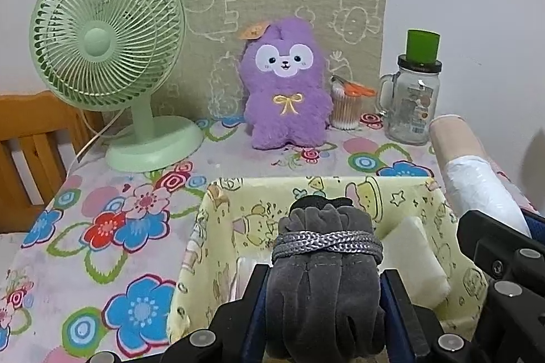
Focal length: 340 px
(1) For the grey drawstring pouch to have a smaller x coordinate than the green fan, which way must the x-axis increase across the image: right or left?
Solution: Left
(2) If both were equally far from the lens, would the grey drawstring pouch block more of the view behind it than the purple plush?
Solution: No
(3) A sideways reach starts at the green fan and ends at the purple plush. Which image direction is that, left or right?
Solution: Right
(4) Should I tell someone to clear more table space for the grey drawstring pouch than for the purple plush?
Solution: No
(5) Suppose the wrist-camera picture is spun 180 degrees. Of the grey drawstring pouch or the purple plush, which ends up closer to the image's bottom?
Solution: The purple plush
